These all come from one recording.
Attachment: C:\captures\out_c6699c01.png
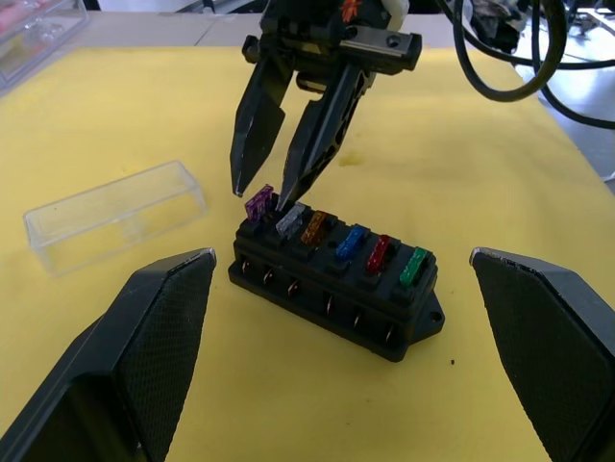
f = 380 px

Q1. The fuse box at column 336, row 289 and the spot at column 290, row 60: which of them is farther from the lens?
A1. the spot at column 290, row 60

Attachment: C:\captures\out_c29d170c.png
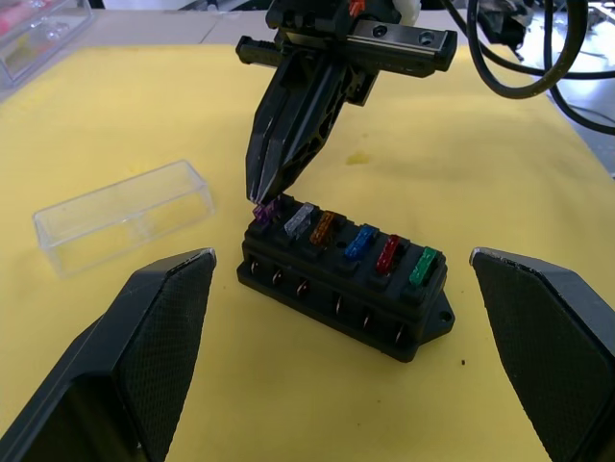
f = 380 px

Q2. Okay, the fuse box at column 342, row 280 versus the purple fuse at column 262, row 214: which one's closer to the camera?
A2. the fuse box

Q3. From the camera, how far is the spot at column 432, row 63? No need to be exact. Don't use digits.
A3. fifteen centimetres

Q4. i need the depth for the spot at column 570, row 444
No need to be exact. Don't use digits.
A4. seven centimetres

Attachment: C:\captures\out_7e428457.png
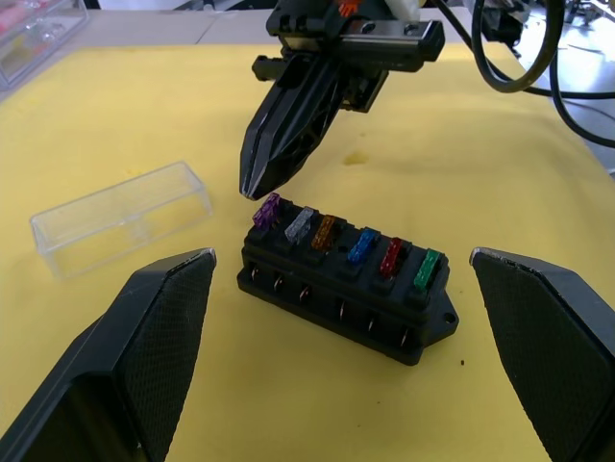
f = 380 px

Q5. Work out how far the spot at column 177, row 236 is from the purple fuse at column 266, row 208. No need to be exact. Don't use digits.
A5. seven centimetres

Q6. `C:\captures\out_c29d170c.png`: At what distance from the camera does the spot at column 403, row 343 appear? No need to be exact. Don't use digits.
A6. fifteen centimetres

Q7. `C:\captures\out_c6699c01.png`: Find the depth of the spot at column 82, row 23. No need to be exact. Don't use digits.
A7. fifty-nine centimetres

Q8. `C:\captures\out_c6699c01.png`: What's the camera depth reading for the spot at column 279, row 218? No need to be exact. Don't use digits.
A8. eighteen centimetres

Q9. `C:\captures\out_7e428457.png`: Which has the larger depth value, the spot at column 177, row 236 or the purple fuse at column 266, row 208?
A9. the spot at column 177, row 236

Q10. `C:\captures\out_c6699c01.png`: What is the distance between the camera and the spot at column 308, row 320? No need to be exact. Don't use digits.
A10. seventeen centimetres

